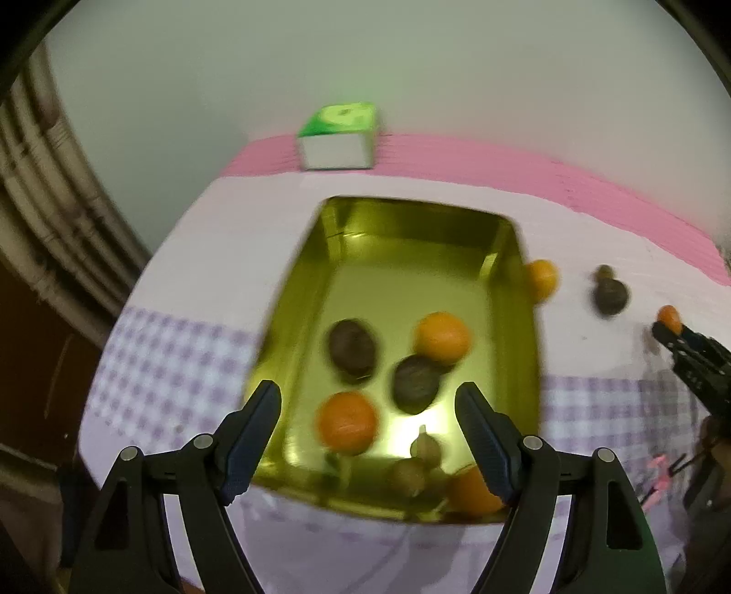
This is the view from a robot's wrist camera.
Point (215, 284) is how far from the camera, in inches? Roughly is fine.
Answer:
10 in
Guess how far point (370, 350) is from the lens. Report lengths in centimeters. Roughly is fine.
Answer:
19 cm
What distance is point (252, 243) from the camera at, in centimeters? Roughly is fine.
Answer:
28 cm
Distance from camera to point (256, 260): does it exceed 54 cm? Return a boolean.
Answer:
false
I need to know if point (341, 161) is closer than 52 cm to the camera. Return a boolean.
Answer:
true
